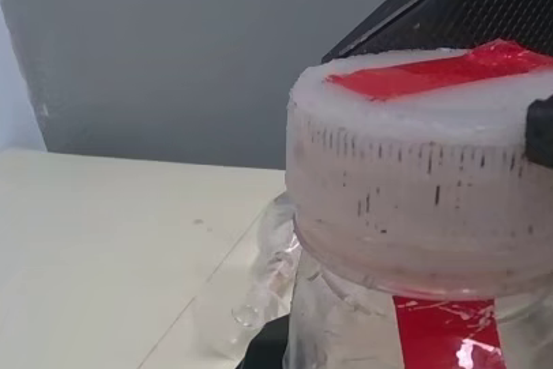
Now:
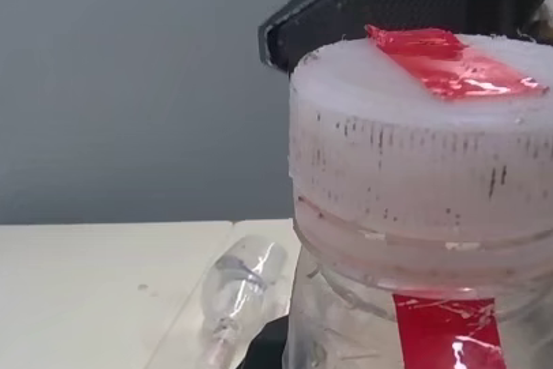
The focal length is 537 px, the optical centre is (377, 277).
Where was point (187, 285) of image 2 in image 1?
[242, 224]
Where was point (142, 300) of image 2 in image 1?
[198, 233]
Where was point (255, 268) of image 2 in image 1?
hidden
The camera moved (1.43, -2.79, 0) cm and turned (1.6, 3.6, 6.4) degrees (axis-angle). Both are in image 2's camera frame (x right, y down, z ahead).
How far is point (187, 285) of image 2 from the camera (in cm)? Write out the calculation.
In image 1: (242, 224)
Lens distortion: small
With the camera's turn undone = (242, 224) rotated by (-1.6, -3.6, -6.4) degrees = (202, 256)
Shift in y = 256 - 285 = -29 px
Pixels from centre = 256 - 277 = -21 px
Depth = (focal length * move down - pixels from centre * move ahead) / shift = (537 * (-2.79) - (-21) * 0) / (-29) = (-1498.23 - 0) / (-29) = -1498.23 / (-29) = 51.7 cm
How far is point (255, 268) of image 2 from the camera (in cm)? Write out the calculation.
In image 1: hidden, so can't triangulate
Depth by eye ~ 42.5 cm
